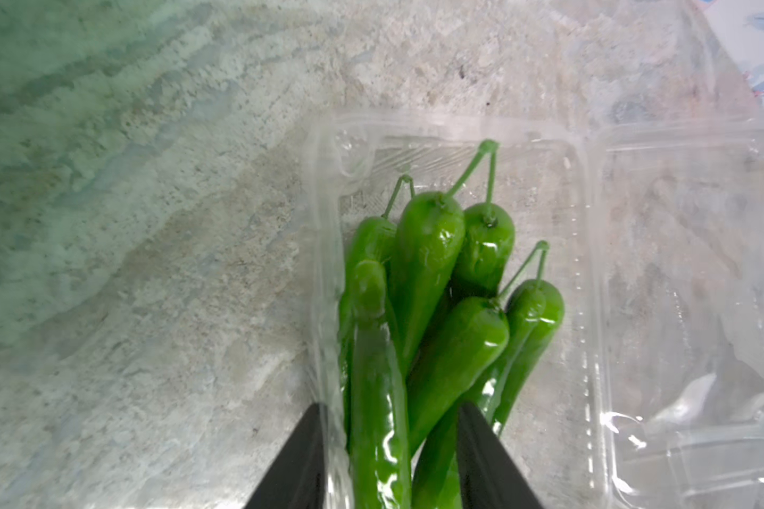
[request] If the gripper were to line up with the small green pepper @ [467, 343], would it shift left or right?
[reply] right
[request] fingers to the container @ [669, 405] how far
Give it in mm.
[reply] roughly 318 millimeters
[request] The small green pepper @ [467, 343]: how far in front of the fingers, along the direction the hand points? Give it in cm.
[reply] About 2.9 centimeters.
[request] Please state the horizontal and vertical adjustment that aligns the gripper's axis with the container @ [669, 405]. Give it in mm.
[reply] Right by 228 millimeters and down by 178 millimeters.
